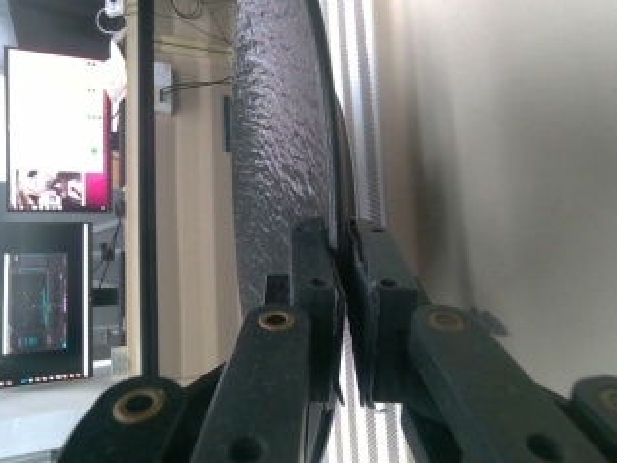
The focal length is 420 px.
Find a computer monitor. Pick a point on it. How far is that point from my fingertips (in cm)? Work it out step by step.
Where the fingertips would meet: pixel (330, 256), depth: about 11.4 cm
Computer monitor: pixel (57, 104), depth: about 160.3 cm
Forward = object depth - fingertip depth = 160.3 - 11.4 = 148.9 cm
Right of the fingertips: about -91.6 cm
Down from the fingertips: about -48.4 cm
Straight-line distance = sqrt(forward^2 + right^2 + down^2) = sqrt(148.9^2 + (-91.6)^2 + (-48.4)^2) = 181.4 cm
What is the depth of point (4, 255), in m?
1.558
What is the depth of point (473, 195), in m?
0.181
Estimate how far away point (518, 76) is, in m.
0.161
